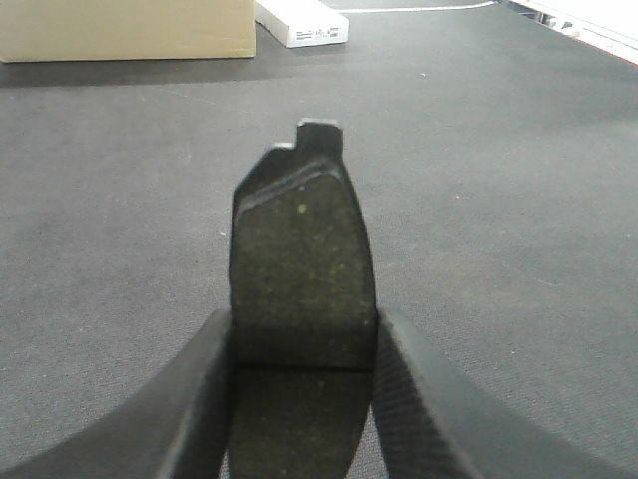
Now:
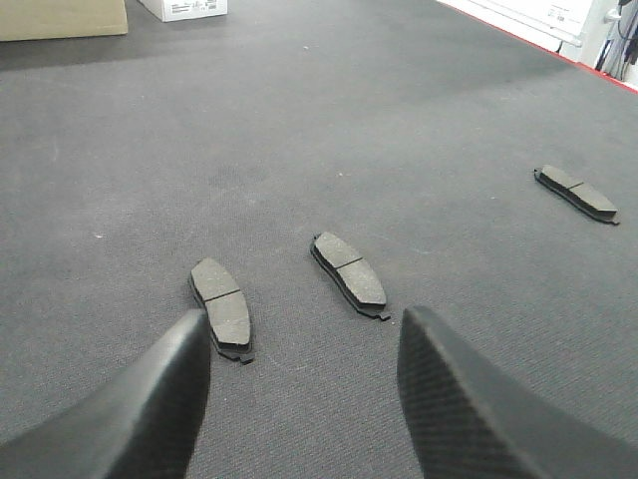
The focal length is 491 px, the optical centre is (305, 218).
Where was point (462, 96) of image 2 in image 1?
[591, 129]
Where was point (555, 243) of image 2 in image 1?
out of view
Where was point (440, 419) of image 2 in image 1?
on the gripper
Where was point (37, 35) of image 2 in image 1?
[177, 55]
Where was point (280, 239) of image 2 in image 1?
[393, 255]
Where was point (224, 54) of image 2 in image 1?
[343, 78]
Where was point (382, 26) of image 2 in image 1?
[503, 57]
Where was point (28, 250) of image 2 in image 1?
[161, 240]
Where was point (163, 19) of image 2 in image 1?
[288, 45]
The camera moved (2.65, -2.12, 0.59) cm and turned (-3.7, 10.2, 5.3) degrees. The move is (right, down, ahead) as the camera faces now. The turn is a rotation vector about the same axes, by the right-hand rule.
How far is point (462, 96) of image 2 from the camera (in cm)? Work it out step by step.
Same point in image 1: (591, 129)
Lens distortion: small
Without the rotation = (591, 129) rotated by (3.7, -10.2, -5.3) degrees = (477, 84)
Shift in x = 477 − 462 = 15 px
Pixels from centre = 477 − 305 = 172 px
Depth = (focal length × move right − pixels from centre × move ahead) ÷ shift = (491 × 2.65 − 172 × 0.59) ÷ 15 = (1301.15 − 101.48) ÷ 15 = 1199.67 ÷ 15 = 80.0 cm
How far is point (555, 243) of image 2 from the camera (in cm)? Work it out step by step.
Same point in image 1: out of view, so can't triangulate
Estimated depth ≈ 51.7 cm
